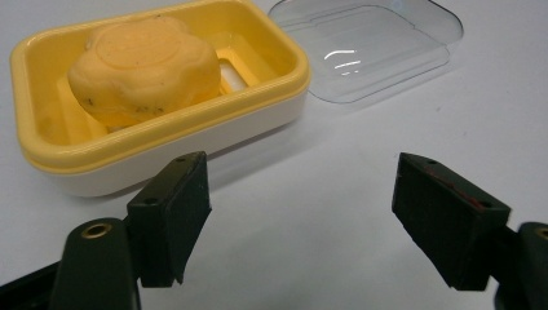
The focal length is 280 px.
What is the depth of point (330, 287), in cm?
11.3
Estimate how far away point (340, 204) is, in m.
0.14
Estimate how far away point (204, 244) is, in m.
0.12
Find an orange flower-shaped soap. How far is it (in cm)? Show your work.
Position in the image: (145, 69)
Edge pixels: (73, 91), (211, 45)
Size in the image = √((211 − 73)² + (91 − 45)²) = 145 px
Physical size ≈ 6.2 cm
Distance = focal length × physical size ÷ size in the image = 280 × 6.2 ÷ 145 = 12.0 cm
